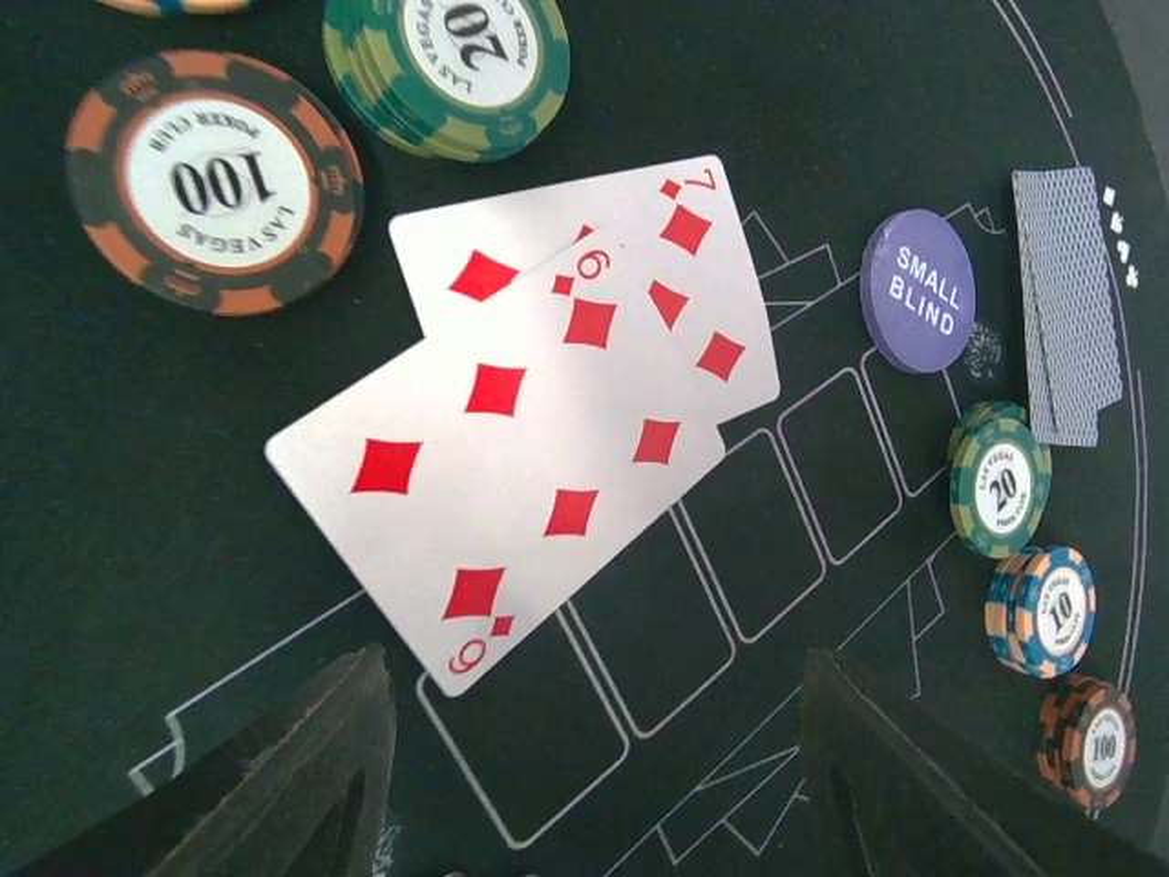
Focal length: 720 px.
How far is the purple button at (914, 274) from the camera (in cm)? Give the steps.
Real size ≈ 4.5 cm
Edge pixels: (906, 213), (929, 372)
Size in pixels = √((929 − 906)² + (372 − 213)²) = 161 px
Distance = focal length × real size / size in pixels = 720 × 4.5 / 161 = 20.1 cm
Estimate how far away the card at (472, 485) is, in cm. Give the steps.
Real size ≈ 8.4 cm
Edge pixels: (354, 574), (670, 337)
Size in pixels = √((670 − 354)² + (574 − 337)²) = 395 px
Distance = focal length × real size / size in pixels = 720 × 8.4 / 395 = 15.3 cm
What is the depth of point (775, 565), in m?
0.182
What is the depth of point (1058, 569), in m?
0.221
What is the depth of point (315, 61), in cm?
12.8
